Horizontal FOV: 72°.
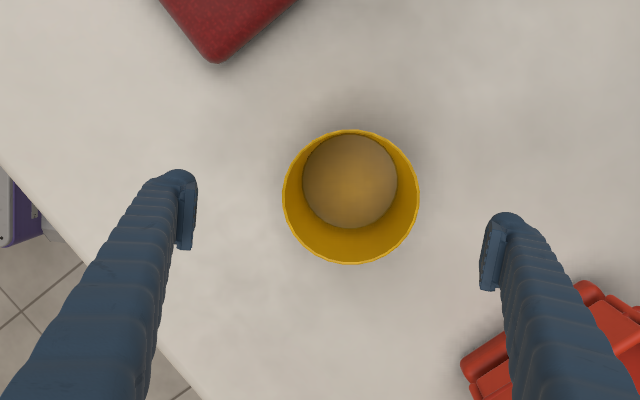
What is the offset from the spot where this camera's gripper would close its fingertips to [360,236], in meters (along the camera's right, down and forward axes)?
(0.021, 0.014, 0.070)

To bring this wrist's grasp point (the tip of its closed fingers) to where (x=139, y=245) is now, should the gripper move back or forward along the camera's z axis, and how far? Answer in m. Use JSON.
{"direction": "back", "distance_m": 0.143}

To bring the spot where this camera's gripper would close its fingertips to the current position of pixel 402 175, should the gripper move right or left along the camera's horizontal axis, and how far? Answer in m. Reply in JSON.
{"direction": "right", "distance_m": 0.054}

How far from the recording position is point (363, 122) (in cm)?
38.6

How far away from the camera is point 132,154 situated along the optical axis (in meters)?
0.403

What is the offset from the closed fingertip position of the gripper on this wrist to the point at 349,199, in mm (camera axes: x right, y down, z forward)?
(14, -17, 92)

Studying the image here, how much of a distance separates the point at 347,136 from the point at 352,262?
0.122 meters

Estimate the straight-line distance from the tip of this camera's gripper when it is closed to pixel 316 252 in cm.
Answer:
3.0

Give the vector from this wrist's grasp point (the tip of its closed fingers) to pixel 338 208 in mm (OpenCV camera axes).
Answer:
(4, -9, 94)

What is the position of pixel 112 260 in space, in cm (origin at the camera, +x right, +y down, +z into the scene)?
(-6.8, 2.0, 14.4)

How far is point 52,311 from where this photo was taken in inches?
52.90

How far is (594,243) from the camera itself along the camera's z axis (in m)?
0.392

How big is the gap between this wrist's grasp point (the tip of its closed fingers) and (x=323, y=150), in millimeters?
105

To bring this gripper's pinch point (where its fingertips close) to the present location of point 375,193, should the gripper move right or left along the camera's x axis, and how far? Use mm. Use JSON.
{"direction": "right", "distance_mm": 37}

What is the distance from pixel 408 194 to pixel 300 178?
0.099 metres

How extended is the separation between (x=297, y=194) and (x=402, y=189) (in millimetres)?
87

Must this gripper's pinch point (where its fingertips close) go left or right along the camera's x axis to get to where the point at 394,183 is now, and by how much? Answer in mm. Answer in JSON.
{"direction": "right", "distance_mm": 53}

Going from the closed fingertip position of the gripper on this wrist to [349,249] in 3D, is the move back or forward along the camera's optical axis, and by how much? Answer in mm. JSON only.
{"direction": "forward", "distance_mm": 40}

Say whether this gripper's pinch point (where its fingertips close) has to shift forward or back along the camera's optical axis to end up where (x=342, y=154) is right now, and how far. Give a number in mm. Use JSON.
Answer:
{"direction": "forward", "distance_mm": 85}
